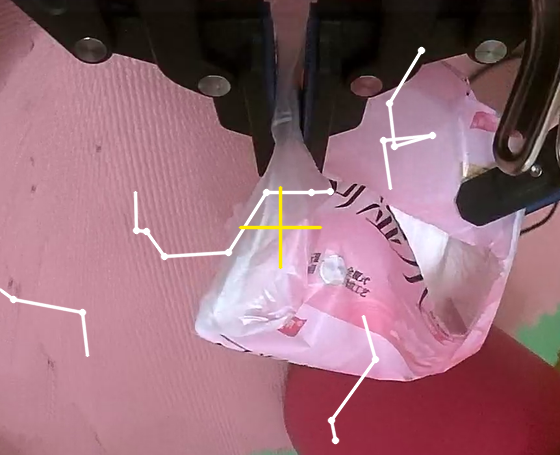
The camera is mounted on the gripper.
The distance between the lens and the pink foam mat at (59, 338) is 23 centimeters.
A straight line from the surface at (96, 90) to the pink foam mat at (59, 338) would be 16 centimeters long.
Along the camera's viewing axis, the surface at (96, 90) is 19 centimeters out.
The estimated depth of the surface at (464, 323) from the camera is 17 centimeters.
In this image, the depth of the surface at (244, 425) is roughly 34 centimeters.
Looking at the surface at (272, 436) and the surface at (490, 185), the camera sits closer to the surface at (490, 185).
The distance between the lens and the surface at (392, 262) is 15 centimeters.
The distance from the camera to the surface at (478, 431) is 18 centimeters.
